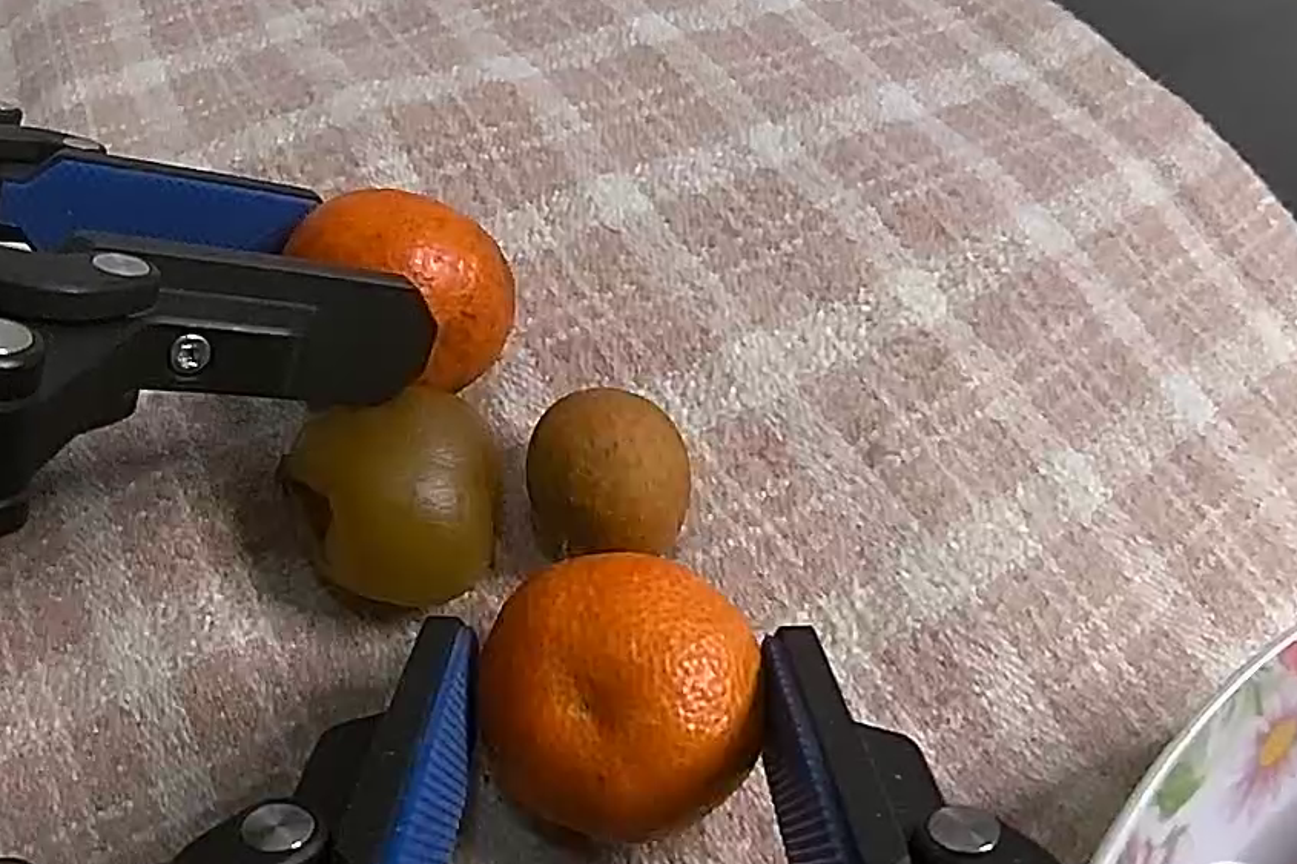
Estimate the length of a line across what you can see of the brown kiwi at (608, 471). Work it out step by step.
Actual size ≈ 2.5 cm
Edge pixels: (525, 474), (691, 470)
Size in pixels = √((691 − 525)² + (474 − 470)²) = 166 px
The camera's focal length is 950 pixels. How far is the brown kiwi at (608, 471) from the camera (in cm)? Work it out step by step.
Depth = focal length × actual size / size in pixels = 950 × 2.5 / 166 = 14.3 cm
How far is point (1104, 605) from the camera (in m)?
0.144
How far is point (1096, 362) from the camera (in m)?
0.172
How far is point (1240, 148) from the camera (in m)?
0.334
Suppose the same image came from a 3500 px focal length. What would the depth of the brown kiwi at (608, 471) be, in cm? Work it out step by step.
Depth = focal length × actual size / size in pixels = 3500 × 2.5 / 166 = 52.7 cm
